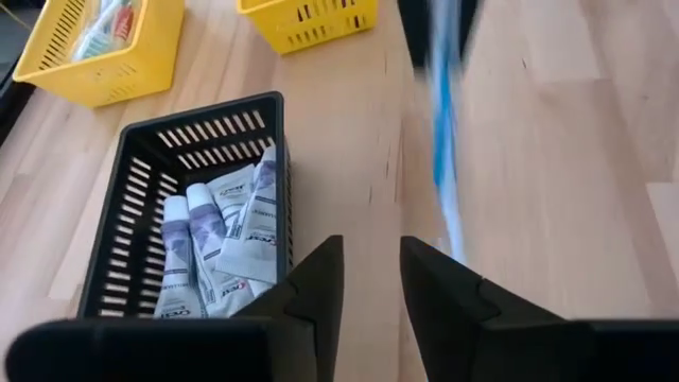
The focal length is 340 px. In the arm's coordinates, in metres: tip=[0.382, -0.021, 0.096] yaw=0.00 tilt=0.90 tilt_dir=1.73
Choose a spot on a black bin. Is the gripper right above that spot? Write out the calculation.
Black bin: pixel (126, 212)
Spot straight below the gripper: (395, 315)
Gap right in the image ~ -0.156 m
Gap up in the image ~ 0.058 m
Image right, in the arm's axes = (cos(yaw), sin(yaw)) = (cos(0.00), sin(0.00)) = (1.000, 0.000)
Image up, in the arm's axes = (-sin(yaw), cos(yaw)) = (0.000, 1.000)
Move = gap right * image right + gap up * image up = -0.156 * (1.000, 0.000) + 0.058 * (0.000, 1.000) = (-0.156, 0.058) m
Target = tip + move = (0.382, -0.021) + (-0.156, 0.058) = (0.226, 0.037) m
Length of the move = sqrt((-0.156)**2 + 0.058**2) = 0.166 m
Lined up (within 0.02 m)? 0.166 >= 0.02, so no
